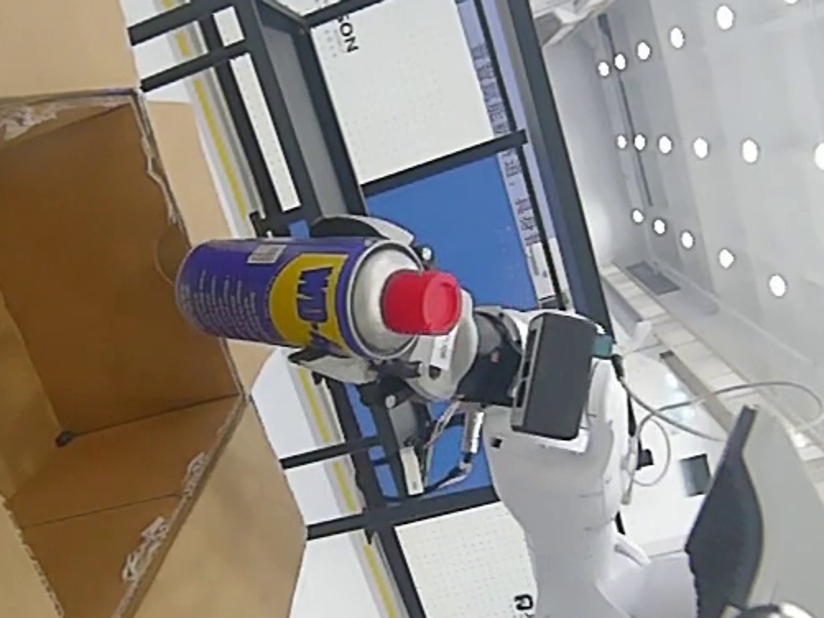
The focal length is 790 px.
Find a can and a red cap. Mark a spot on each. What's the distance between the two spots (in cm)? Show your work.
Can: at (341, 295), depth ≈ 40.4 cm
Red cap: at (413, 299), depth ≈ 39.5 cm
Offset in the image plane ≈ 3.7 cm
Depth offset = 40.4 − 39.5 = 0.9 cm
Total distance = √(offset in the image plane² + depth offset²) = √(3.7² + 0.9²) = 3.8 cm
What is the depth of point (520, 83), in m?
1.046
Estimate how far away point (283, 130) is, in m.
1.090
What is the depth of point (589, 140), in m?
6.296
